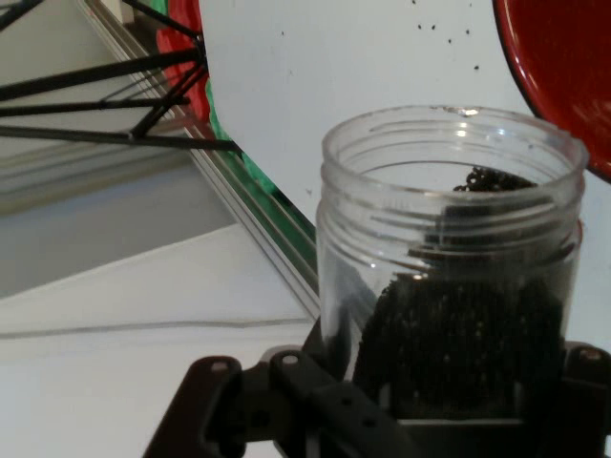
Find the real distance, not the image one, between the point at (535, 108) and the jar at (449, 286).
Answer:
Around 14.1 cm, point to point.
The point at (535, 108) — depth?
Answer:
It's roughly 22.9 cm from the lens.
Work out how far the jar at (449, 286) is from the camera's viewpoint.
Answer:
Looks like 11.7 cm.
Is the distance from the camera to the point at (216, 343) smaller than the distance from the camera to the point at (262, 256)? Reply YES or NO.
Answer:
YES
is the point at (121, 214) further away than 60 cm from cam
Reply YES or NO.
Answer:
YES
